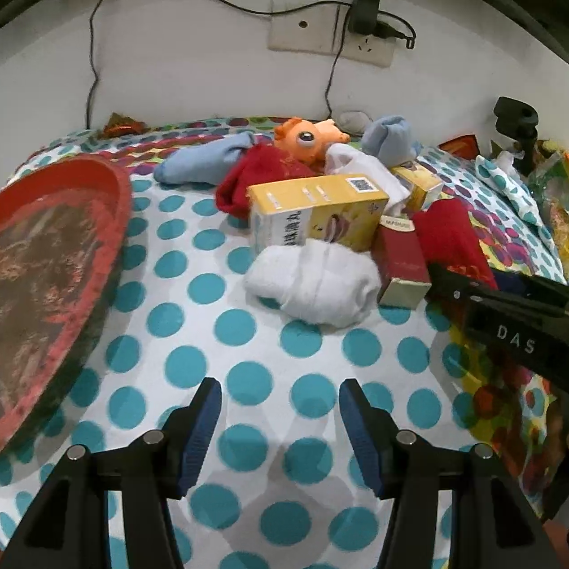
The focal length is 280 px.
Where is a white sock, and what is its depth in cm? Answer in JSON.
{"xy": [311, 282], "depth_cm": 13.8}
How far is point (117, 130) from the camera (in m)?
0.30
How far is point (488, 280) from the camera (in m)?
0.14
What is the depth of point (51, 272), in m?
0.17
